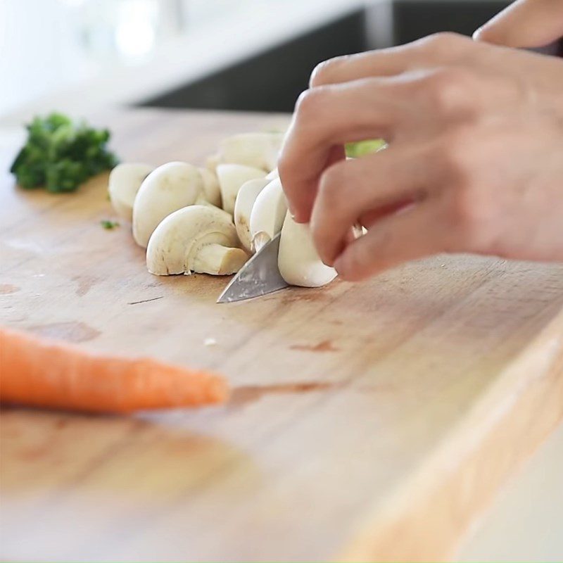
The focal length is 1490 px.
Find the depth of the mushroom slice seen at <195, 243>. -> The camera is 27.5 in from the mushroom slice seen at <195, 243>.
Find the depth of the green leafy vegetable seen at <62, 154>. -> The camera is 33.9 in from the green leafy vegetable seen at <62, 154>.
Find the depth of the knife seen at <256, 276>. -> The camera is 26.5 in from the knife seen at <256, 276>.
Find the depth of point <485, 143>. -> The camera is 22.0 in from point <485, 143>.
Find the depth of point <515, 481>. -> The camera is 24.2 in from point <515, 481>.
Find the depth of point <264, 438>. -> The camera is 21.9 in from point <264, 438>.
